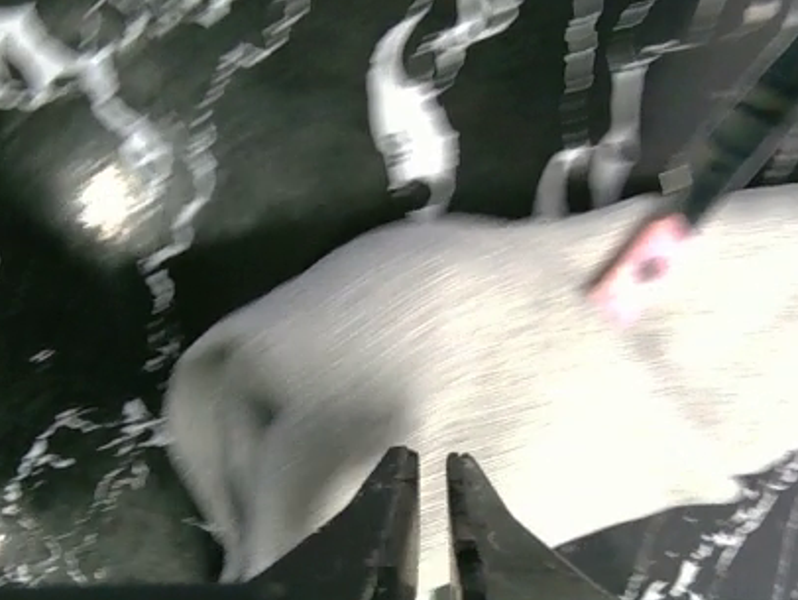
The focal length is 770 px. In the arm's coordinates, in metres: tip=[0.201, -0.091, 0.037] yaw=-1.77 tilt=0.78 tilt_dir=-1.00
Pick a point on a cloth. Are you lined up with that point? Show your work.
Cloth: at (441, 337)
Going straight down, the gripper lands at: (401, 444)
Offset right in the image: about 0.011 m
Offset up in the image: about 0.021 m
Image right, in the arm's axes = (cos(yaw), sin(yaw)) = (cos(-1.77), sin(-1.77)) = (-0.198, -0.980)
Image up, in the arm's axes = (-sin(yaw), cos(yaw)) = (0.980, -0.198)
Move = offset right * image right + offset up * image up = 0.011 * (-0.198, -0.980) + 0.021 * (0.980, -0.198) = (0.018, -0.015) m
Goal = tip + move = (0.201, -0.091) + (0.018, -0.015) = (0.219, -0.106) m
Distance to move = sqrt(0.018^2 + (-0.015)^2) = 0.023 m
Lined up (within 0.02 m)? 0.023 >= 0.02, so no
